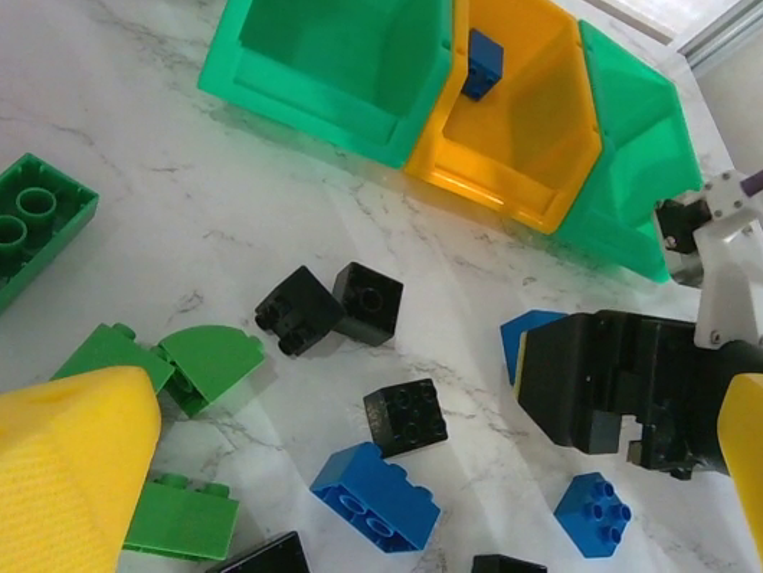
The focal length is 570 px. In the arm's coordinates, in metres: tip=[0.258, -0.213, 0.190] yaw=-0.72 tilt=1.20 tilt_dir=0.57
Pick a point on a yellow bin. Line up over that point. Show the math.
Yellow bin: pixel (542, 118)
Spot straight below the gripper: (198, 500)
Gap right in the picture ≈ 0.184 m
Gap up in the picture ≈ 0.278 m
Picture right, in the arm's axes = (cos(yaw), sin(yaw)) = (cos(-0.72), sin(-0.72)) = (0.752, -0.659)
Picture up, in the arm's axes = (-sin(yaw), cos(yaw)) = (0.659, 0.752)
Move = gap right · picture right + gap up · picture up = 0.184 · (0.752, -0.659) + 0.278 · (0.659, 0.752) = (0.322, 0.088) m
Goal = tip + move = (0.258, -0.213) + (0.322, 0.088) = (0.580, -0.125) m
Distance to move = √(0.322² + 0.088²) = 0.334 m
Lined up already (within 0.02 m)? 0.334 ≥ 0.02, so no
